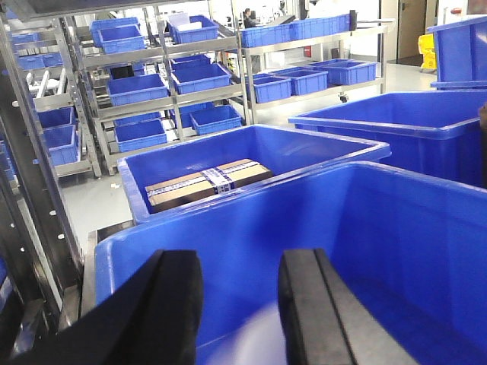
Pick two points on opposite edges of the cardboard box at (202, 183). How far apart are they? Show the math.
Real span: about 25.9 cm
Opposite edges: (149, 200), (263, 166)
Span in pixels = sqrt((263 - 149)^2 + (200 - 166)^2) = 119 px
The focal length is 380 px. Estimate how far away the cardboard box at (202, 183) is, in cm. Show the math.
Distance = focal length * real span / span in pixels = 380 * 25.9 / 119 = 82.7 cm
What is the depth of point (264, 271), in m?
0.469
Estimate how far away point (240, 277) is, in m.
0.456
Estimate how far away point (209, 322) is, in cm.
45.2
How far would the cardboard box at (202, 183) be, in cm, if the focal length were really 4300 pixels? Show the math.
Distance = focal length * real span / span in pixels = 4300 * 25.9 / 119 = 935.9 cm
